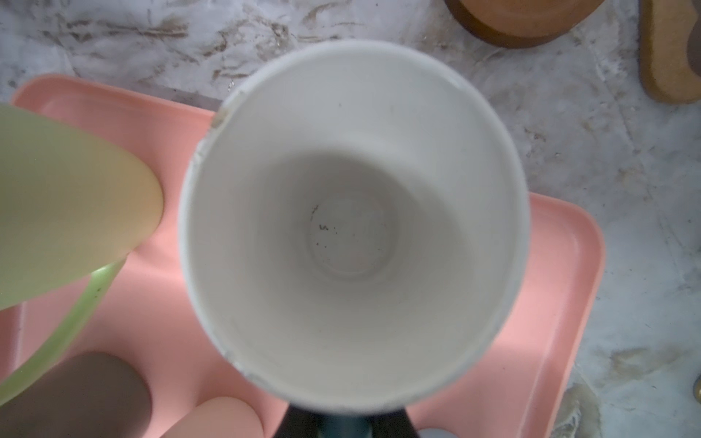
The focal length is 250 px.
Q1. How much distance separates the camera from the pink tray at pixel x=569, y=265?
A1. 0.163 m

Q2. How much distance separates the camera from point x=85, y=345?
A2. 0.175 m

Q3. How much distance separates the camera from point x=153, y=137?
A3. 0.162 m

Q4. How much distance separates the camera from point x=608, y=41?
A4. 0.154 m

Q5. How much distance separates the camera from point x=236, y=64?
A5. 0.160 m

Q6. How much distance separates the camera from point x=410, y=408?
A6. 0.175 m

